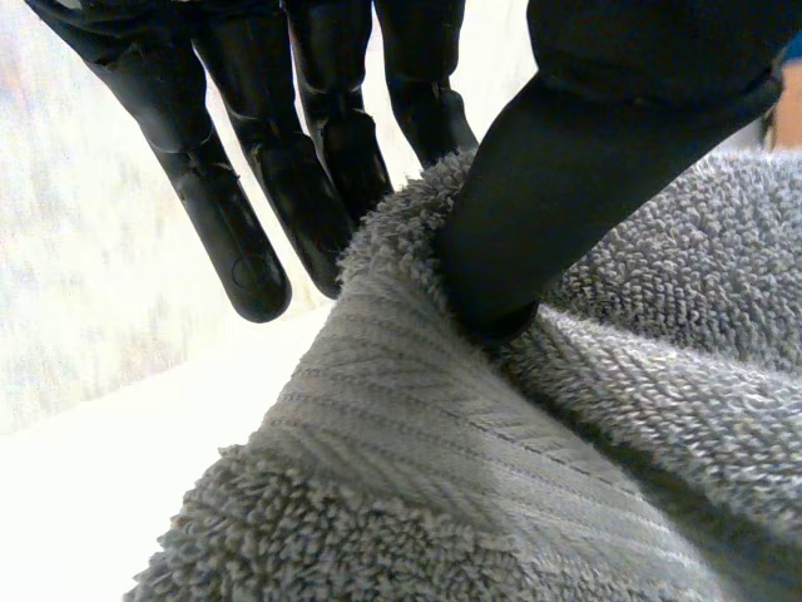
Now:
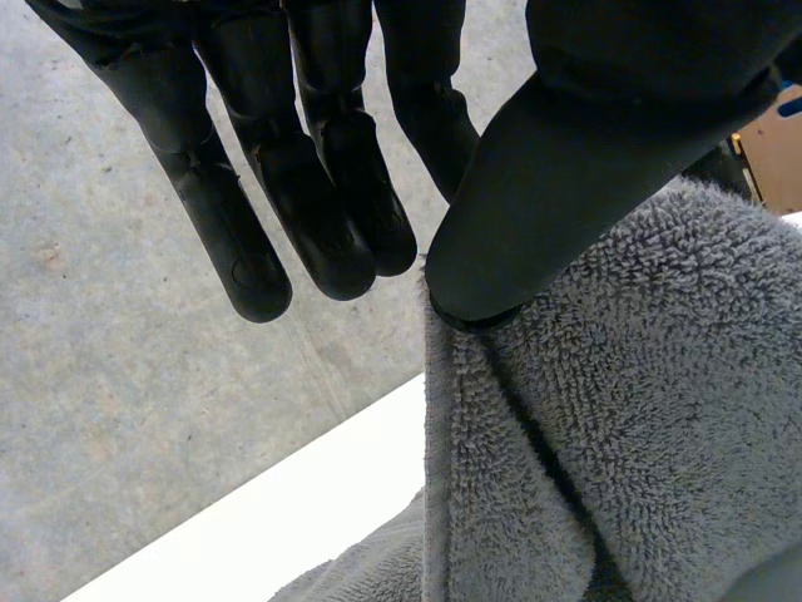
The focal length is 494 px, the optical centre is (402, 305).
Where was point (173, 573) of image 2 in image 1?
[135, 440]
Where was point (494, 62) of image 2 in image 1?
out of view
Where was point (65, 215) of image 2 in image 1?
[29, 25]
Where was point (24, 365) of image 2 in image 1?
out of view
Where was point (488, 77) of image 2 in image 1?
out of view
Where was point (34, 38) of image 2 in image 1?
out of view
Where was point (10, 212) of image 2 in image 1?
out of view
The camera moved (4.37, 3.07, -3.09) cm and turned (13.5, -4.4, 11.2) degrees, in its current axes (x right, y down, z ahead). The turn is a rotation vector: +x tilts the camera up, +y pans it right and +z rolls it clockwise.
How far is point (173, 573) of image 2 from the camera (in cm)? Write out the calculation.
Match in image 1: (135, 440)
Lens distortion: small
Without the rotation = (135, 440) rotated by (-13.5, 4.4, -11.2) degrees = (201, 619)
Parallax in y = 619 − 573 = 46 px
Pixels from centre = 619 − 305 = 314 px
Depth = (focal length × move down − pixels from centre × move ahead) / parallax = (494 × 3.07 − 314 × (-3.09)) / 46 = (1516.58 − (-970.26)) / 46 = 2486.84 / 46 = 54.1 cm
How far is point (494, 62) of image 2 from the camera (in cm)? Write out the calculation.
Match in image 1: out of view, so can't triangulate
Estimated depth ≈ 97.0 cm
